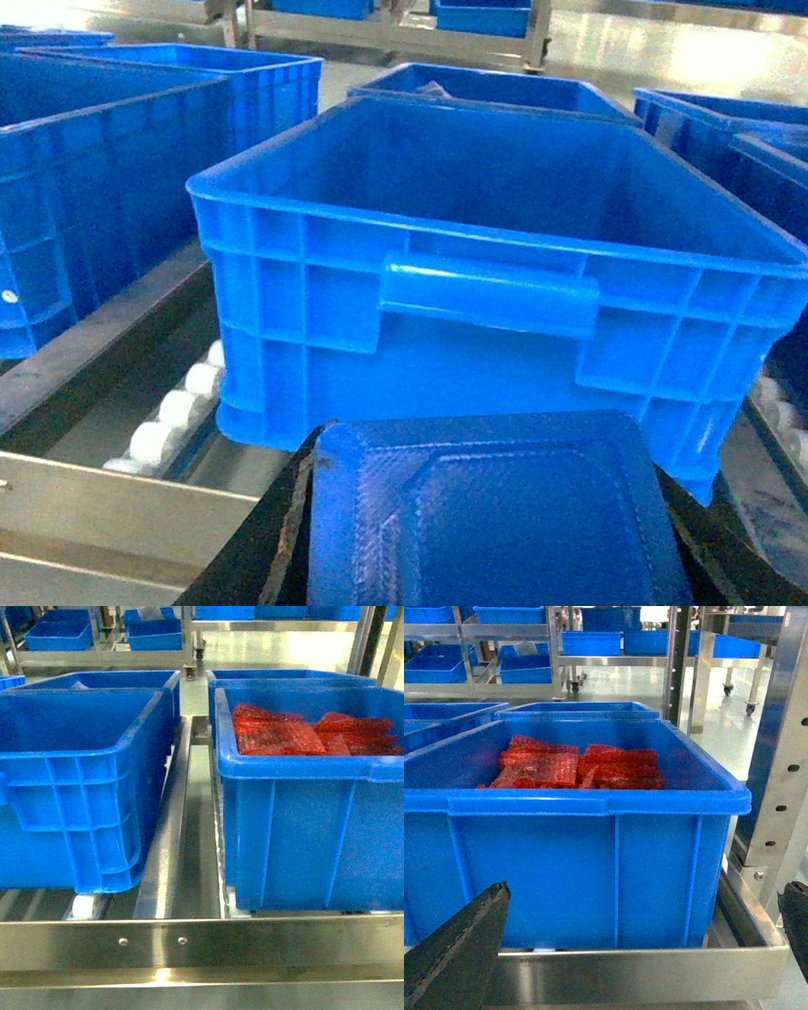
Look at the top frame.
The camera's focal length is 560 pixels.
| deeper of the empty blue bin at pixel column 505, row 273 and the surface at column 121, row 516 | the surface at column 121, row 516 |
| camera-to-surface at column 735, row 292 distance | 257 mm |
| shallower of the surface at column 527, row 486 and the surface at column 549, row 377 | the surface at column 527, row 486 |
| the surface at column 587, row 294 camera distance | 252 mm |
| depth to the surface at column 116, row 348 | 416 mm |
| the surface at column 624, row 320 range from camera | 270 mm |
